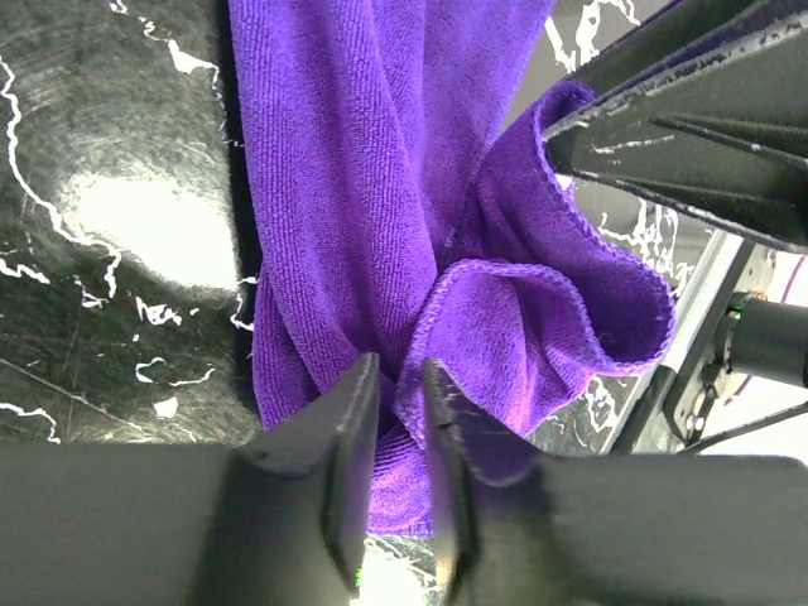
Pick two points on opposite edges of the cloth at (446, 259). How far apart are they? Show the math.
True size ~ 11.2 cm
Endpoints: (262, 271), (616, 249)
Size in pixels = sqrt((616 - 262)**2 + (271 - 249)**2) = 355 px
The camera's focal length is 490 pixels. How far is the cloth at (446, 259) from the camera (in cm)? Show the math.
Depth = focal length * true size / size in pixels = 490 * 11.2 / 355 = 15.5 cm
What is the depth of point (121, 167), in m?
0.133
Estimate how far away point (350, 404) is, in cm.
10.1
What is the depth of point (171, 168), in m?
0.140
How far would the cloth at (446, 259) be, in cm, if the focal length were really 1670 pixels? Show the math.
Depth = focal length * true size / size in pixels = 1670 * 11.2 / 355 = 52.7 cm
